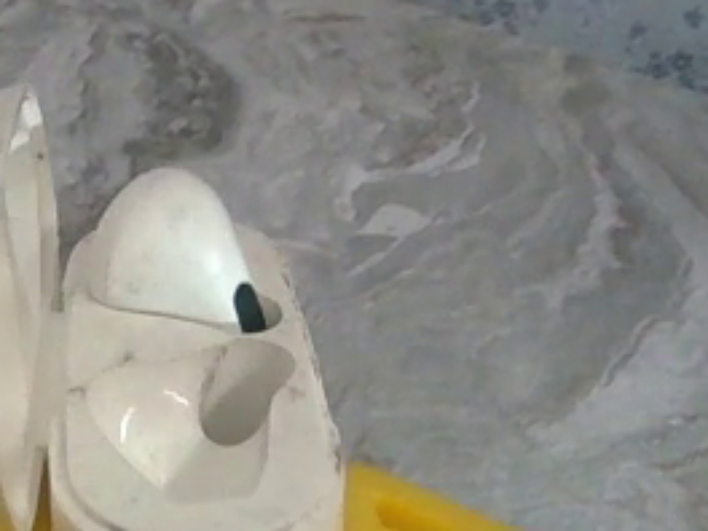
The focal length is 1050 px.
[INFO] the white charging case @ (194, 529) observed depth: 6 cm
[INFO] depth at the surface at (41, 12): 51 cm
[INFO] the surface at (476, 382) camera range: 39 cm
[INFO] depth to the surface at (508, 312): 43 cm
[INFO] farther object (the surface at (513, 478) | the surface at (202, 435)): The surface at (513, 478)
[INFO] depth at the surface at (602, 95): 61 cm
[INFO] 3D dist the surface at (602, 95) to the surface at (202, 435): 56 cm
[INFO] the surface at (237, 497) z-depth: 7 cm
